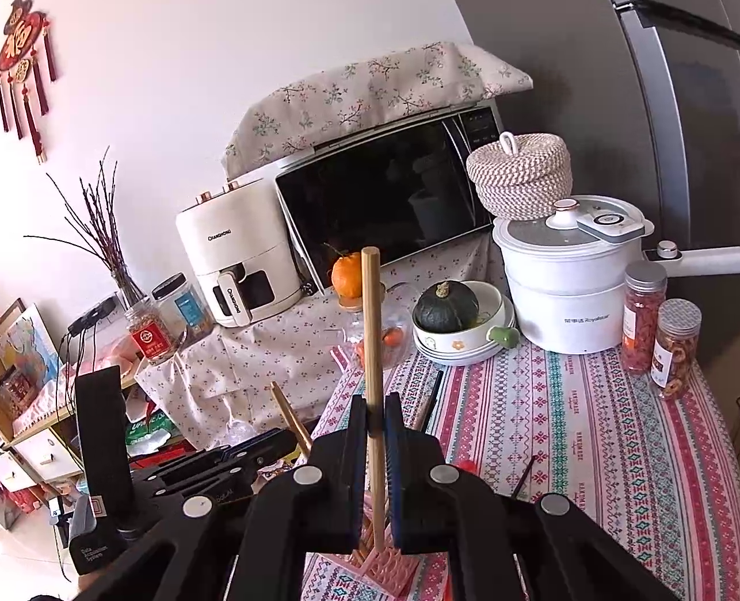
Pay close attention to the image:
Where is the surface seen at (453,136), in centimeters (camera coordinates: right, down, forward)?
(15.8, -31.6, 61.5)

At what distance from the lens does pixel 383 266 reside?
2.404 ft

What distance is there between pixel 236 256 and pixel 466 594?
0.736 m

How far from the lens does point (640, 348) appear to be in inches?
14.12

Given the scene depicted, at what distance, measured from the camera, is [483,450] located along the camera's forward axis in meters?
0.395

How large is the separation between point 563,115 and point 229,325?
0.898 m

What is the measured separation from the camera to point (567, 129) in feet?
2.074

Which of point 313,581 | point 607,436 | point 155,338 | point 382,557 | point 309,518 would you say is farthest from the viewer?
point 155,338

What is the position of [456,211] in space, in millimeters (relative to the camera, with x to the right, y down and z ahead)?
(175, -183, 694)

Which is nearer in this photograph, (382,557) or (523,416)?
(382,557)

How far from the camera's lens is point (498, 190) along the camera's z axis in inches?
18.99

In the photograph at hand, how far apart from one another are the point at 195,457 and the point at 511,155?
55.0 cm

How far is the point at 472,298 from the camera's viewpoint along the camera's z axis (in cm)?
53.8

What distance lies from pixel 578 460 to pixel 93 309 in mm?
1314

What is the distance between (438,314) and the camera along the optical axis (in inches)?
20.93

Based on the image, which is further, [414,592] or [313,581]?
[313,581]

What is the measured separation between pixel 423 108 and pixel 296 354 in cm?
57.3

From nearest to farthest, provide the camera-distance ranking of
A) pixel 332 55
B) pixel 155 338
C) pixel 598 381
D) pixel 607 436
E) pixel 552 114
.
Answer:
1. pixel 607 436
2. pixel 598 381
3. pixel 552 114
4. pixel 155 338
5. pixel 332 55

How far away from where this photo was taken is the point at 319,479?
74 millimetres

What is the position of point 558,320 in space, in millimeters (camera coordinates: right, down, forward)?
(258, 25, 437)

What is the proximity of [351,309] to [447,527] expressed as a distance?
531mm

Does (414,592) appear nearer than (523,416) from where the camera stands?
Yes

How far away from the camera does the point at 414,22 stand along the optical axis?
0.777 metres
